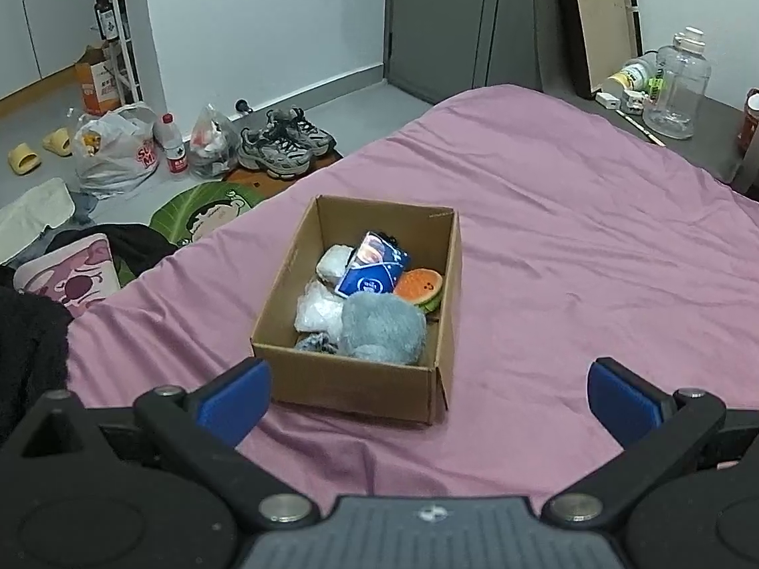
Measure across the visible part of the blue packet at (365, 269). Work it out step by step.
Physical size ≈ 5.2 cm
Edge pixels: (349, 259), (394, 286)
Size in the image = √((394 − 349)² + (286 − 259)²) = 52 px
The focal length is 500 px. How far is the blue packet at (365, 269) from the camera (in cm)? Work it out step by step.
Distance = focal length × physical size ÷ size in the image = 500 × 5.2 ÷ 52 = 50.0 cm
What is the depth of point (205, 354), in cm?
44.2
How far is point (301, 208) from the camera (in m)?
0.635
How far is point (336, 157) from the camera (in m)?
1.510
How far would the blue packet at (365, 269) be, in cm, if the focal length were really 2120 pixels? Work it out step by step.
Distance = focal length × physical size ÷ size in the image = 2120 × 5.2 ÷ 52 = 212.0 cm
